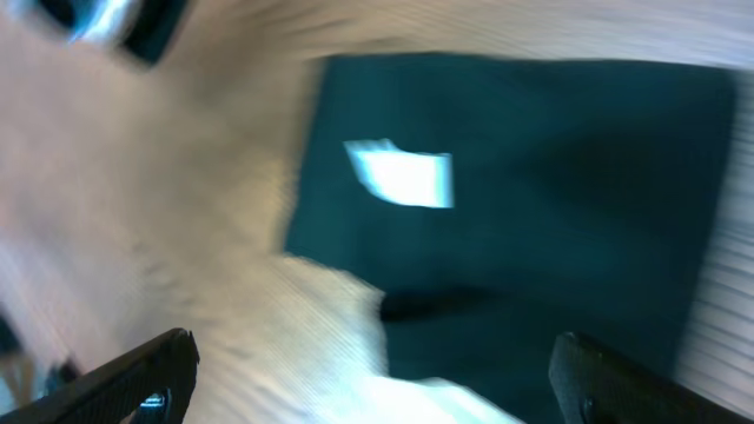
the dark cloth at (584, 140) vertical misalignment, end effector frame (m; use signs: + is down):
-0.019
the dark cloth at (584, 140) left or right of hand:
right
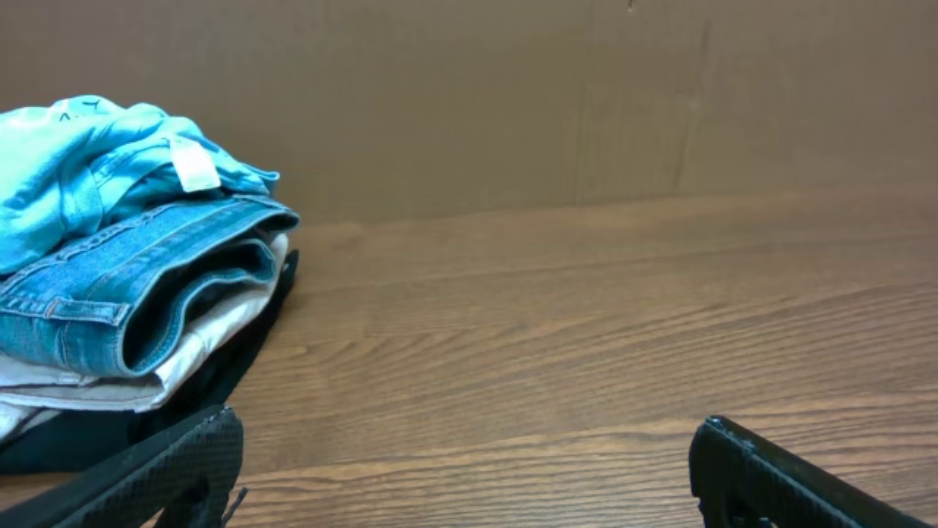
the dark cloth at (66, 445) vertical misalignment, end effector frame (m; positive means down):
0.149
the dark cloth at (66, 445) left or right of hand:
left
